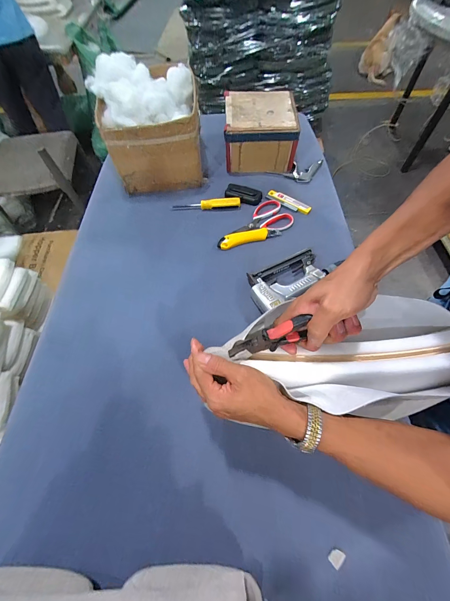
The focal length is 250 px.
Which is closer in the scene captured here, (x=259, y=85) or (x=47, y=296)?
(x=47, y=296)

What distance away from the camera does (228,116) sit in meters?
0.780

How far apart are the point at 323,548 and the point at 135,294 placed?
589 mm

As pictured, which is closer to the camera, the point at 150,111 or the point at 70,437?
the point at 70,437

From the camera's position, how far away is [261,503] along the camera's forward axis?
0.408 metres

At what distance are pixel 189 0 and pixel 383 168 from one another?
169.9 centimetres

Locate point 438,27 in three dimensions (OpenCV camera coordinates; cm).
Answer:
(105.3, -134.4, 124.1)

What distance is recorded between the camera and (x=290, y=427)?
28.5 cm

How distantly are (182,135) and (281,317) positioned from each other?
57.8cm

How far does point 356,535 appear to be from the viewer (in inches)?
15.40

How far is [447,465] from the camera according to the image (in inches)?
9.89

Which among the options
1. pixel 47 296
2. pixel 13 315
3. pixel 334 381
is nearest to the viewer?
pixel 334 381

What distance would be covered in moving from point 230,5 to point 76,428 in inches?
87.65

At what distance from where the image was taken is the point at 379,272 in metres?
0.279

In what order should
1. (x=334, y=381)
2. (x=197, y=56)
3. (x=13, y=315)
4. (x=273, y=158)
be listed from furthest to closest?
(x=197, y=56)
(x=13, y=315)
(x=273, y=158)
(x=334, y=381)

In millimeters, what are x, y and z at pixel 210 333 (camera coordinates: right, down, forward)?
(-32, 73, 555)

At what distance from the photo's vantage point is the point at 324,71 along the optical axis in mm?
1651

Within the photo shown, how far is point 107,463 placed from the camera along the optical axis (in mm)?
440

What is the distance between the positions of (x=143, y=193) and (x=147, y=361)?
53.2cm

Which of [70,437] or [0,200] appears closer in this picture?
[70,437]

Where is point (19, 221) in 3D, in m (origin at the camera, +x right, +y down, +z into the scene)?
(-1.398, -0.534, 1.710)

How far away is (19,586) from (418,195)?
0.694 meters

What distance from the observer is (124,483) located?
0.422 metres
